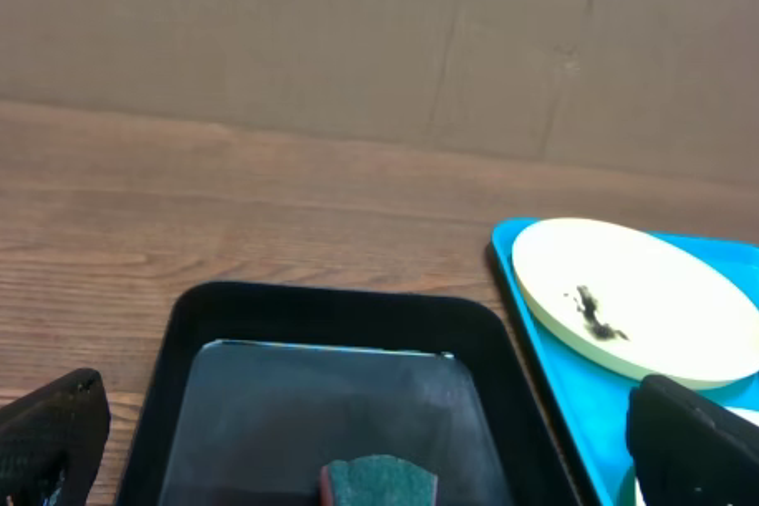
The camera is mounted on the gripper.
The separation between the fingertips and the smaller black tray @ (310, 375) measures 22cm.
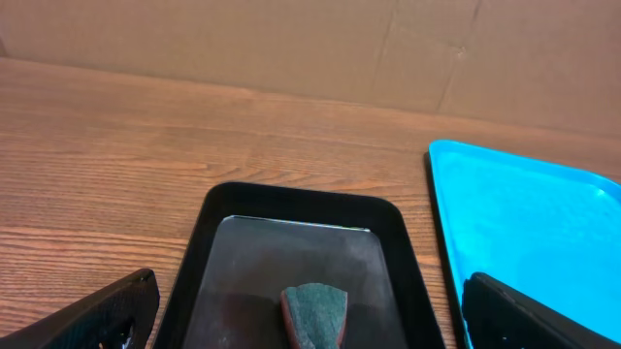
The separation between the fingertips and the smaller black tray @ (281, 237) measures 22cm.
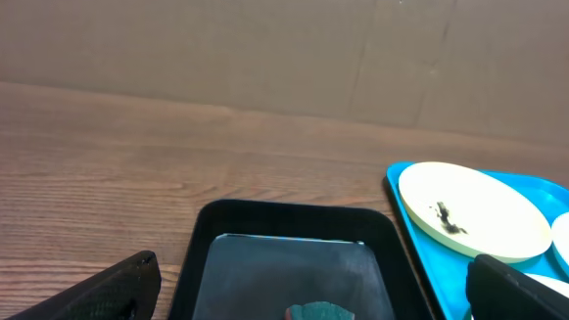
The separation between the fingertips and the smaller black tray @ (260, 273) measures 21cm.
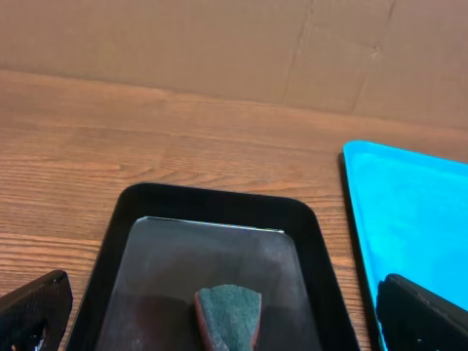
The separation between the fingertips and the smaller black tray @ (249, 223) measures 24cm.
